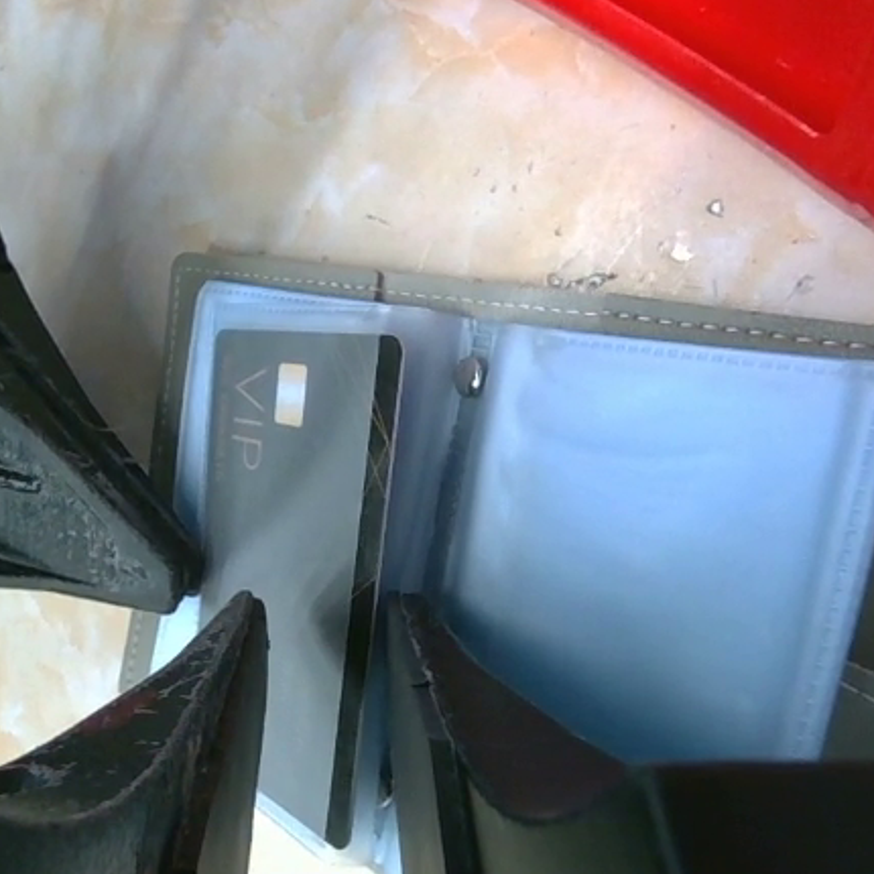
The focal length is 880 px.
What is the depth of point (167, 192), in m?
0.208
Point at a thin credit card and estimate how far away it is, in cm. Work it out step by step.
Location: (305, 385)
Endpoints: (281, 808), (309, 333)
Size in pixels = sqrt((309 - 281)**2 + (808 - 333)**2) = 476 px
Physical size ~ 8.6 cm
Depth = focal length * physical size / size in pixels = 880 * 8.6 / 476 = 15.9 cm
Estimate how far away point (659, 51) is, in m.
0.097
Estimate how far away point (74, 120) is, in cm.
23.6
